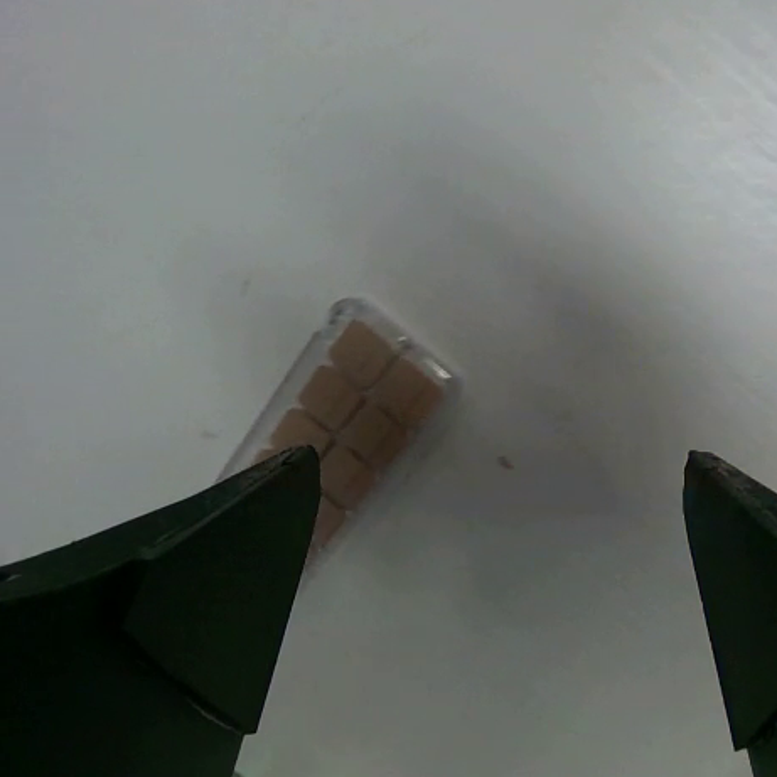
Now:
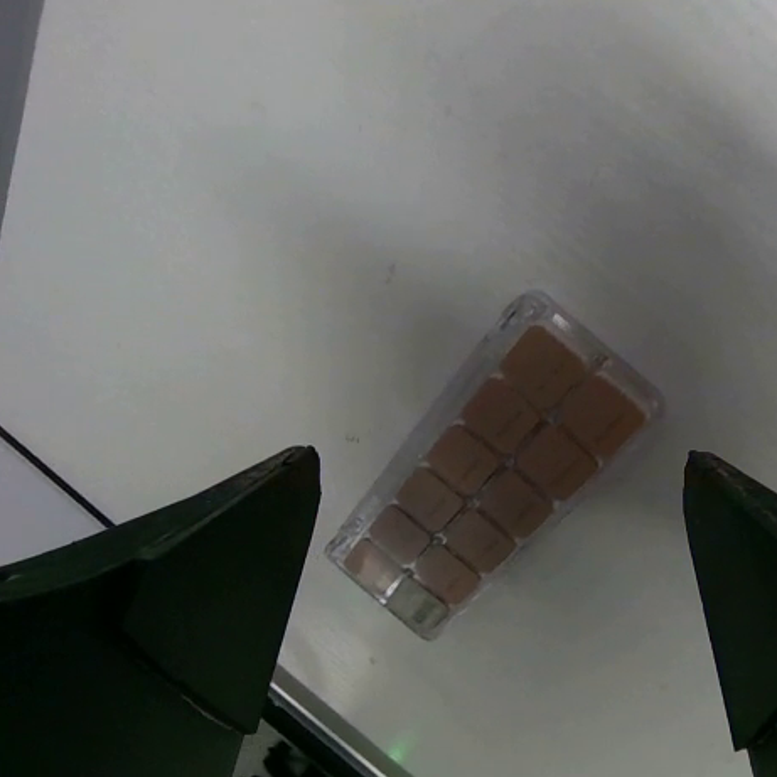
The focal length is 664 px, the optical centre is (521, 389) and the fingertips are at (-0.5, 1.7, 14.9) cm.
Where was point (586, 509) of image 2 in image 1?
[402, 476]
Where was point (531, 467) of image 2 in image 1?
[356, 441]
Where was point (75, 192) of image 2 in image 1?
out of view
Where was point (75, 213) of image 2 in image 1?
out of view
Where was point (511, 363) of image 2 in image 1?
[337, 352]
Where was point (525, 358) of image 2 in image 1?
[347, 347]
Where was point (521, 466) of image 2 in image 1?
[348, 440]
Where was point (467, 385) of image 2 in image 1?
[302, 373]
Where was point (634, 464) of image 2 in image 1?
[440, 433]
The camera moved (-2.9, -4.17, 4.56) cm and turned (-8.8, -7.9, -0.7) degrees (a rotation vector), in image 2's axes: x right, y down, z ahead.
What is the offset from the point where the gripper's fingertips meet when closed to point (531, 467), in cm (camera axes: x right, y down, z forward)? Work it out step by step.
In image 1: (356, 441)
Lens distortion: small
Without the rotation = (356, 441) rotated by (8.8, 7.9, 0.7) degrees = (451, 337)
Parallax in y = 337 − 467 = -130 px
Pixels from centre = 337 − 389 = -52 px
Depth = (focal length × move down − pixels from centre × move ahead) ÷ parallax = (664 × (-4.17) − (-52) × 4.56) ÷ (-130) = (-2768.88 − (-237.12)) ÷ (-130) = -2531.76 ÷ (-130) = 19.5 cm
Right of the camera = (x − centre x) × depth ÷ focal length = (531 − 521) × 19.5 ÷ 664 = 0.3 cm
Down from the camera = (y − centre y) × depth ÷ focal length = (467 − 389) × 19.5 ÷ 664 = 2.3 cm
Offset = (right, down, depth) − fingertips = (0.3, 2.3, 19.5) − (-0.5, 1.7, 14.9) = (0.8, 0.6, 4.6) cm
Between the fingers? no
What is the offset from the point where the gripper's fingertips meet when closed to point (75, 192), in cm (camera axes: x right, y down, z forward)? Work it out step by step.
In image 1: out of view, so can't triangulate
Depth ≈ 22.8 cm
Right of the camera ≈ -15.6 cm
Down from the camera ≈ -6.8 cm
Offset = (right, down, depth) − fingertips = (-15.6, -6.8, 22.8) − (-0.5, 1.7, 14.9) = (-15.1, -8.5, 7.9) cm
Between the fingers? no
